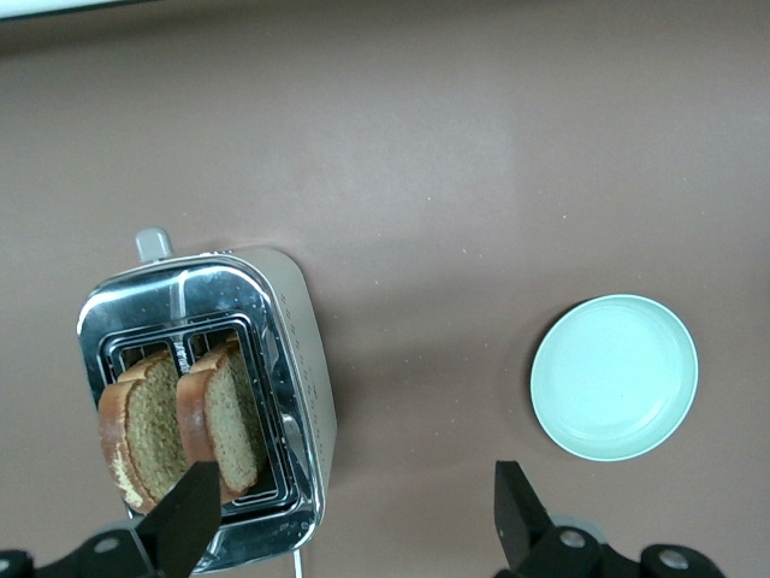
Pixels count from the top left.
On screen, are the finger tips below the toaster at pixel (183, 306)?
Yes.
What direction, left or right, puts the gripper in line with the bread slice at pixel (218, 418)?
My answer: left.
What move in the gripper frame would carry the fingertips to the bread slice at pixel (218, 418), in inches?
Move 4.3 in left, 1.5 in down and 6.3 in forward.
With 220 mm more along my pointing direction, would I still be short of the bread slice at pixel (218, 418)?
no
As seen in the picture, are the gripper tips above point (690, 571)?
Yes.
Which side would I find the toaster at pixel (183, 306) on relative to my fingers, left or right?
From what I can see, left.
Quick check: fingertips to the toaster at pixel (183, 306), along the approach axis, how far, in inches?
Approx. 7.0 in.
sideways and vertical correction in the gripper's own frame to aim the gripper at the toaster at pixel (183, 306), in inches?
In the end effector's frame, pointing the fingers straight at the toaster at pixel (183, 306) calls for a shift of 5.5 in left and 1.5 in up.
